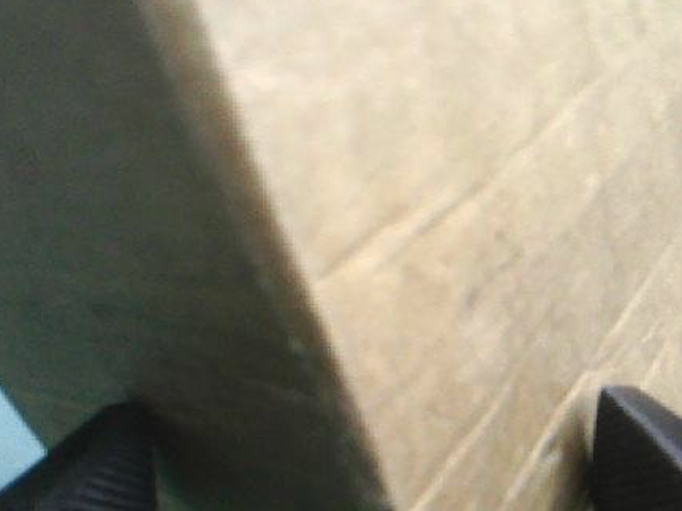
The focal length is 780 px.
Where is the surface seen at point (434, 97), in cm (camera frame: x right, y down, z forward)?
(1.1, -1.8, 8.9)

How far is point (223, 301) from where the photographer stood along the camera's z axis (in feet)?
0.271

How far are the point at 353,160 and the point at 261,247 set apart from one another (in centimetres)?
1.4

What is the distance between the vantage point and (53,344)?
12.8 centimetres

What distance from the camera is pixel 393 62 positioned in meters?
0.084

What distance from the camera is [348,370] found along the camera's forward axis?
8.0 cm

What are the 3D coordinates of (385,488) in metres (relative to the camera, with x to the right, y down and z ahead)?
(0.005, 0.026, 0.086)

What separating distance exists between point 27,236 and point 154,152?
4.2 centimetres

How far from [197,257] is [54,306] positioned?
4.6 centimetres

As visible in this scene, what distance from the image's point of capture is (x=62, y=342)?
125 mm

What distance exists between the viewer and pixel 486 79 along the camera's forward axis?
97 millimetres

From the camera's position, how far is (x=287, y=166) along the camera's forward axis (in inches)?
2.85

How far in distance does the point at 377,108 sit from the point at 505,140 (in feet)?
0.088

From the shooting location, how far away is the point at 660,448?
95mm

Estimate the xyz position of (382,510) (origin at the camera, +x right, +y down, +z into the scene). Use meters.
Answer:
(0.005, 0.028, 0.088)

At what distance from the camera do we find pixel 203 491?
12.2 cm

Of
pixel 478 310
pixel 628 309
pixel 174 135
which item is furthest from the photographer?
pixel 628 309

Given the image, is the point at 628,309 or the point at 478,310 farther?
the point at 628,309

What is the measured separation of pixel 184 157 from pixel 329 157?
0.014 m

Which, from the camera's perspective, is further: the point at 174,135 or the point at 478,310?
the point at 478,310

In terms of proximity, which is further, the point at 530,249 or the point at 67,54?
the point at 530,249

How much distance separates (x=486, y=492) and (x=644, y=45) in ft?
0.280

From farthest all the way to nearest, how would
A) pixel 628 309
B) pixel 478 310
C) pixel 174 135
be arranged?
pixel 628 309
pixel 478 310
pixel 174 135
